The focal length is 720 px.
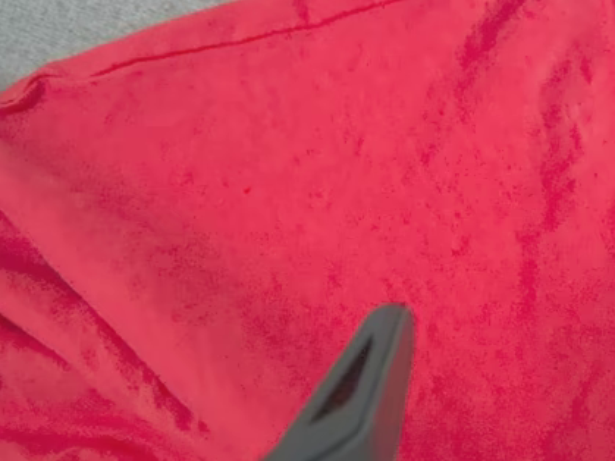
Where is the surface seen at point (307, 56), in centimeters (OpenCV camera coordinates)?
(0.1, -5.6, 24.9)

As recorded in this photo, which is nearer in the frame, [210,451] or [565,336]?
[565,336]

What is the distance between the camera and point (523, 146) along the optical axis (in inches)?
8.40

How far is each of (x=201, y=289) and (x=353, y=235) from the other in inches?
1.89

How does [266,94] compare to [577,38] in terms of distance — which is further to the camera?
[266,94]

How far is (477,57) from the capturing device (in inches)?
8.84

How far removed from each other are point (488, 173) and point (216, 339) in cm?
9.4

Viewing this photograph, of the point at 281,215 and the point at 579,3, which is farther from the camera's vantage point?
the point at 281,215

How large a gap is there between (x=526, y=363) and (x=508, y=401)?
12 mm

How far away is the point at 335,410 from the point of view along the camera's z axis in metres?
0.088

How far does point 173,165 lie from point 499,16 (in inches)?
4.56

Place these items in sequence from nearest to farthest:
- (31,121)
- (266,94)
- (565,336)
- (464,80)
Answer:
(565,336) → (464,80) → (266,94) → (31,121)

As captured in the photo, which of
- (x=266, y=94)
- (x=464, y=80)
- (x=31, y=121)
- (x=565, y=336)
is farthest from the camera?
(x=31, y=121)

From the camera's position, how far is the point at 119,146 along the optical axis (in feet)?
0.885

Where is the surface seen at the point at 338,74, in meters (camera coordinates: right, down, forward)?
(0.010, -0.050, 0.243)

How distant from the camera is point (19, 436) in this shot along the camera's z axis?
260 millimetres

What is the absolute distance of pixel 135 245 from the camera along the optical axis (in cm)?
24.7

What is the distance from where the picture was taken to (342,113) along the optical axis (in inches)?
9.46

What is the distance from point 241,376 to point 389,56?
0.108 metres

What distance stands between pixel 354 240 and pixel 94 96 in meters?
0.103

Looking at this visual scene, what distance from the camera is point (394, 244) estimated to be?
0.227 meters

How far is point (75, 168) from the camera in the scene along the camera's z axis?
27.3 centimetres

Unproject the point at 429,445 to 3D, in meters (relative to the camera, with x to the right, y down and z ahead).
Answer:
(0.034, 0.062, 0.207)
